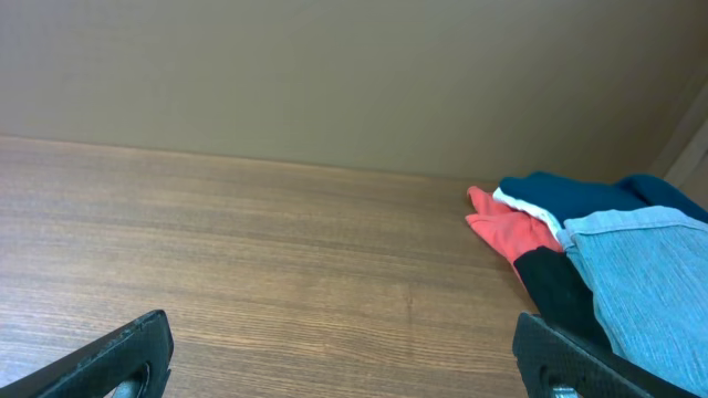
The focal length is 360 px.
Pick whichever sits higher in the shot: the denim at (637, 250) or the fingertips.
In the shot, the denim at (637, 250) appears higher than the fingertips.
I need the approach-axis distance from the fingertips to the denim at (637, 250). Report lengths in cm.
About 23.5 cm.
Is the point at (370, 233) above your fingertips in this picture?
Yes.
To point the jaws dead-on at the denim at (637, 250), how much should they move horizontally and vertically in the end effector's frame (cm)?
The gripper should go 28.8 cm right and 12.6 cm down.
